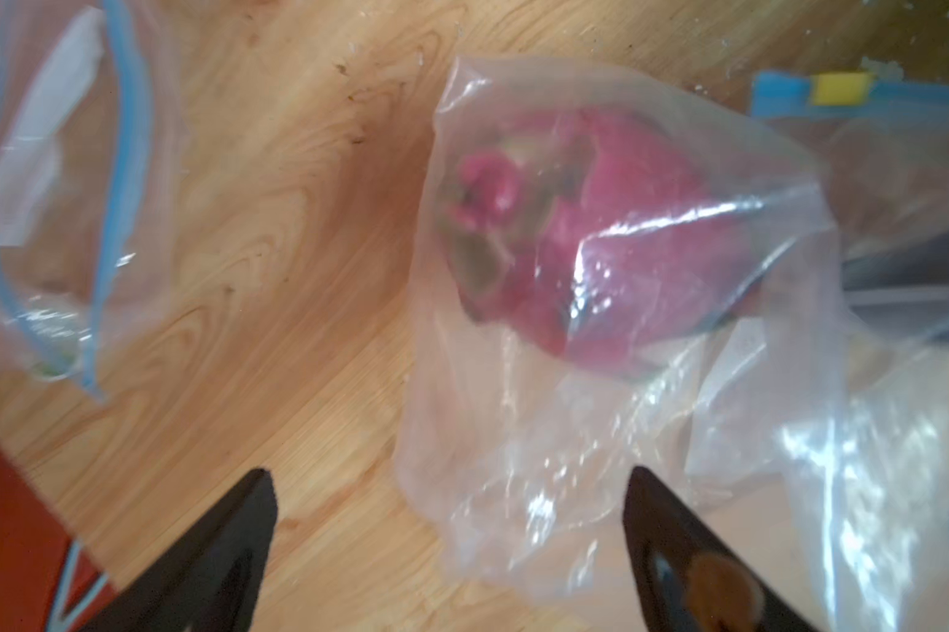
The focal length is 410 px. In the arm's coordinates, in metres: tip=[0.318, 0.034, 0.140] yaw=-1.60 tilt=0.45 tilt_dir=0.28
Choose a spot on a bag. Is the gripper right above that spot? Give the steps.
Bag: at (16, 127)
Going straight down, the gripper lands at: (477, 348)
Gap right in the image: about -0.257 m
Gap up in the image: about 0.114 m
Image right, in the arm's axes = (cos(yaw), sin(yaw)) = (cos(-1.60), sin(-1.60)) = (-0.029, -1.000)
Image up, in the arm's axes = (-sin(yaw), cos(yaw)) = (1.000, -0.029)
Move = gap right * image right + gap up * image up = -0.257 * (-0.029, -1.000) + 0.114 * (1.000, -0.029) = (0.121, 0.254) m
Goal = tip + move = (0.318, 0.034) + (0.121, 0.254) = (0.439, 0.288) m
Length of the move = sqrt(0.121^2 + 0.254^2) = 0.281 m
Lined up (within 0.02 m)? 0.281 >= 0.02, so no
